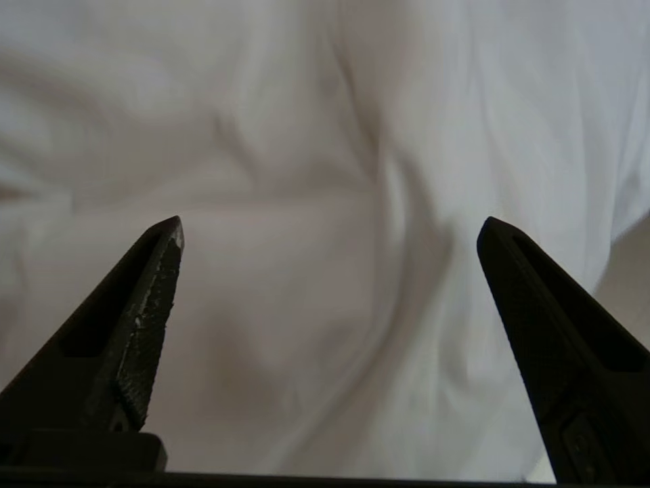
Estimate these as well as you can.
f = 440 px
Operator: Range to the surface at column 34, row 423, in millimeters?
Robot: 63 mm.
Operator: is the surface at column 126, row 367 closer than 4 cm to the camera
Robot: No.
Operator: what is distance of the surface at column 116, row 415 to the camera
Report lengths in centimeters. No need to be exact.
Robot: 8 cm.
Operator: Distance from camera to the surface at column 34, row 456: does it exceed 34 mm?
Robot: Yes.
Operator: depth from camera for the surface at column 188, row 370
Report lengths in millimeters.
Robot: 173 mm.
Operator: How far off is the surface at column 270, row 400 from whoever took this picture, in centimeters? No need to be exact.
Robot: 18 cm.
